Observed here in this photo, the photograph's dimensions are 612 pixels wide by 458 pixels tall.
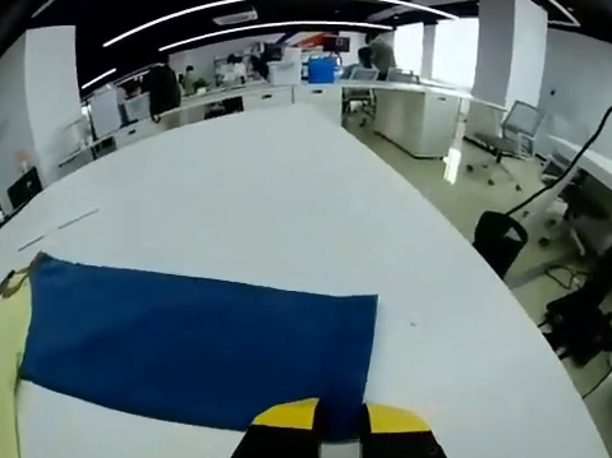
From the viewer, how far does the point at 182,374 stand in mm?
125

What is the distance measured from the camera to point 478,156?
2665 mm

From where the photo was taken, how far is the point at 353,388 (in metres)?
0.11

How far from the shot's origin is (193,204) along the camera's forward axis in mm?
304

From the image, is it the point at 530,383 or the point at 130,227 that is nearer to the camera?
the point at 530,383

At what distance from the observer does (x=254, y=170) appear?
0.37 meters

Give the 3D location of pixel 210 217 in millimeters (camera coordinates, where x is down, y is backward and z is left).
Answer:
(-14, -272, 100)

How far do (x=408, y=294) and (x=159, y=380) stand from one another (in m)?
0.16

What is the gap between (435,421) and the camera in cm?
9.6

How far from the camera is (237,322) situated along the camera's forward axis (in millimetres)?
152

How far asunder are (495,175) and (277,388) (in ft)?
9.68

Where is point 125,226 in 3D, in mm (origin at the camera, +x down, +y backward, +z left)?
(-14, -298, 235)

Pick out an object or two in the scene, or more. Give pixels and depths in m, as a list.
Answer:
- blue sleeve (185, 345): 0.140 m

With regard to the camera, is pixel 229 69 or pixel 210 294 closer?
pixel 210 294

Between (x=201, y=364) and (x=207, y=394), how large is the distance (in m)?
0.02

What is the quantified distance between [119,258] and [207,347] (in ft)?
0.60

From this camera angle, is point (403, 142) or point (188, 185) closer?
point (188, 185)

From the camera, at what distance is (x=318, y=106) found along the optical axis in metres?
2.10
